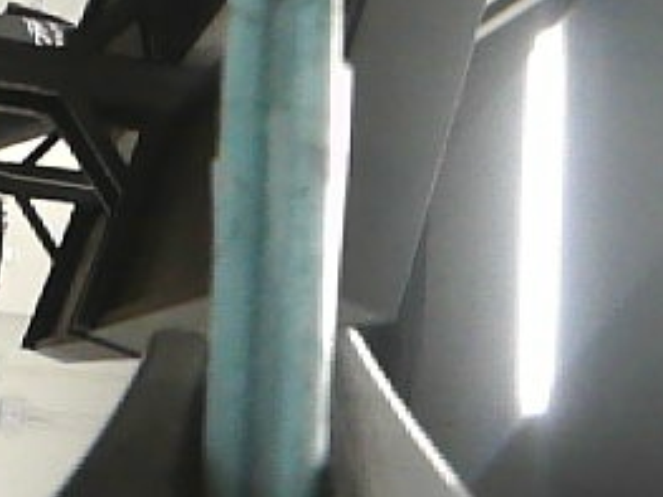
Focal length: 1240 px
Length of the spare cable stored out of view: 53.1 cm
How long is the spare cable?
53.1 cm
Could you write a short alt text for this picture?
A blurry close-up of a pale teal strip standing upright in front of dark framework and grey surfaces.
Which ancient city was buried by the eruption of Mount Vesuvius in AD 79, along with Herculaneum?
Pompeii was buried along with Herculaneum in that eruption.
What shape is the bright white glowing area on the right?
A long, narrow vertical bar
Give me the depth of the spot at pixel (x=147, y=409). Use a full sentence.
The spot at pixel (x=147, y=409) is at a depth of 101 mm.
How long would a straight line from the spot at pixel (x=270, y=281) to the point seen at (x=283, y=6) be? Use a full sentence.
Taking depth into account, the spot at pixel (x=270, y=281) and the point seen at (x=283, y=6) are 20 mm apart.
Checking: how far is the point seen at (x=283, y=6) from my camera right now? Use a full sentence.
The range from the camera to the point seen at (x=283, y=6) is 90 mm.
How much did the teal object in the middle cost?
I can't tell its price from a photo.
